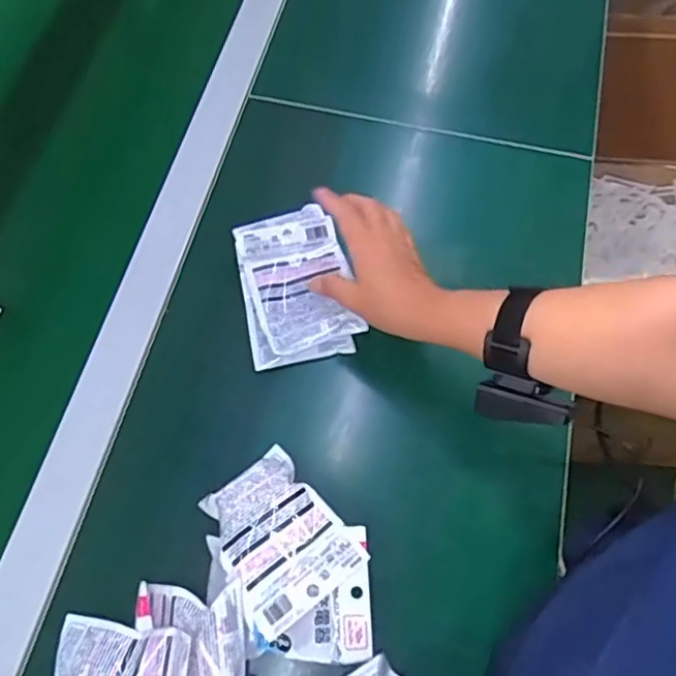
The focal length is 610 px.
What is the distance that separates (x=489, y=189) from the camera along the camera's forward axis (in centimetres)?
74.6

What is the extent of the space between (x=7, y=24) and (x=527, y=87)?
1.063m

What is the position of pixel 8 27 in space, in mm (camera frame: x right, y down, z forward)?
(-693, -654, 1260)

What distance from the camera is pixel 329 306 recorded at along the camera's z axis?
0.584 meters

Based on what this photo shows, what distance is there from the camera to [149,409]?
65.4 centimetres

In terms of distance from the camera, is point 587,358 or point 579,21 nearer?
point 587,358

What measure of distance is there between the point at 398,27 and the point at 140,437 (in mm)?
810

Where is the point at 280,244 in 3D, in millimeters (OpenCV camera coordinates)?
(-58, -95, 614)

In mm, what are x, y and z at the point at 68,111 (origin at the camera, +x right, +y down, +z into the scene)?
(-633, -533, 1411)

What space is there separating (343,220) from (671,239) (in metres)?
1.019

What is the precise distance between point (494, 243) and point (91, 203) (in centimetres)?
113.4

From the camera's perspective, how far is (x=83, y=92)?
139.6 cm

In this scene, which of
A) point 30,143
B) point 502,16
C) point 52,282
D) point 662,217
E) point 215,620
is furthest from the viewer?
point 52,282

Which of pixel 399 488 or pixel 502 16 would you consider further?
pixel 502 16

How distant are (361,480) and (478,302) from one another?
225mm

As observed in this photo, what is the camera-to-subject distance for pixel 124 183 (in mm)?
1526

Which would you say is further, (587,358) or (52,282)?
(52,282)

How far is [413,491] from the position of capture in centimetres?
58.3

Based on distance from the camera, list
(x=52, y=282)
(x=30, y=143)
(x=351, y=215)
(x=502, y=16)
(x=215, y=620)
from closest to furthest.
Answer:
(x=215, y=620) < (x=351, y=215) < (x=502, y=16) < (x=30, y=143) < (x=52, y=282)

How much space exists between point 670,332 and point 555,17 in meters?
0.790

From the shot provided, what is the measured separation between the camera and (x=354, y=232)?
0.526 metres

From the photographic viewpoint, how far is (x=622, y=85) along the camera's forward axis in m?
1.347

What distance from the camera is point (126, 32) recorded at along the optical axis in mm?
1350
